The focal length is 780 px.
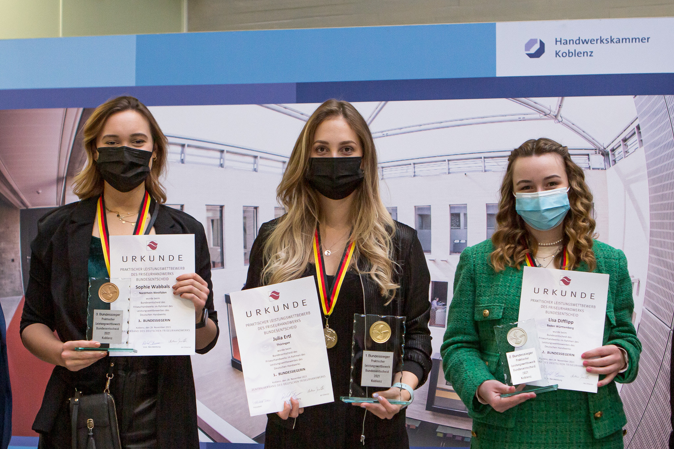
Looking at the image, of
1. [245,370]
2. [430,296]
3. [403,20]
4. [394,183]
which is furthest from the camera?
[403,20]

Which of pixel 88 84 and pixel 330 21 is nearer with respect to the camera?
pixel 88 84

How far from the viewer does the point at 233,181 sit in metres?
3.79

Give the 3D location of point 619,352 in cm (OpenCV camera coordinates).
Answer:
(72, 33, 199)

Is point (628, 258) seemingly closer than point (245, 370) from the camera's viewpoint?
No

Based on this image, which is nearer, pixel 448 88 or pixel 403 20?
pixel 448 88

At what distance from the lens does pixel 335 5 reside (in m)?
6.17

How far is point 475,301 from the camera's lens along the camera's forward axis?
7.00ft

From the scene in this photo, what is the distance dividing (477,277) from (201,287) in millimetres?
749

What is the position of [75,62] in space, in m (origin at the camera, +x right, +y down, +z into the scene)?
(-1.28, -0.79, 3.85)

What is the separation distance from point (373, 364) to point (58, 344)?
2.60ft

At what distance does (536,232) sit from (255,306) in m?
0.80

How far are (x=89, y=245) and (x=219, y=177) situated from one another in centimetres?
182

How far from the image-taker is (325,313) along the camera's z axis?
1.94 m

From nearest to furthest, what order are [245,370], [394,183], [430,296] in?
1. [245,370]
2. [430,296]
3. [394,183]

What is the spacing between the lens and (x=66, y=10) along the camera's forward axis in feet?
17.6

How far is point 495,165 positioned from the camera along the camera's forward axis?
3.62m

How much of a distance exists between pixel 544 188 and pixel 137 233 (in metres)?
1.08

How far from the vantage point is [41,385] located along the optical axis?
381cm

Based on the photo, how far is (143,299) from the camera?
76.2 inches

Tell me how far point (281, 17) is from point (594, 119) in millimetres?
3382

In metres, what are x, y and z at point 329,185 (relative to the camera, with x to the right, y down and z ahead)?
(-0.02, -0.10, 2.01)

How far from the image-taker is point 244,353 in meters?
1.91
